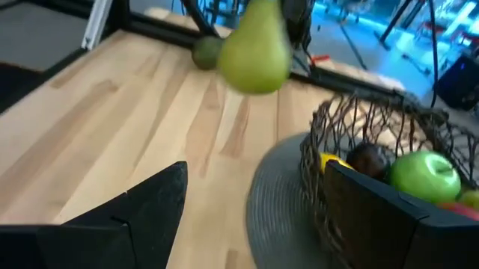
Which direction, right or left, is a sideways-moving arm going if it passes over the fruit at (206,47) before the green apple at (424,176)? right
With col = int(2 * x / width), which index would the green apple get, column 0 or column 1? column 1
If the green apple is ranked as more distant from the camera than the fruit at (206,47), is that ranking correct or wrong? wrong
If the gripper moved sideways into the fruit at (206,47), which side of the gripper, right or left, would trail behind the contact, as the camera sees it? right
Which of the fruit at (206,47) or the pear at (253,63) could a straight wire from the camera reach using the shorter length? the pear
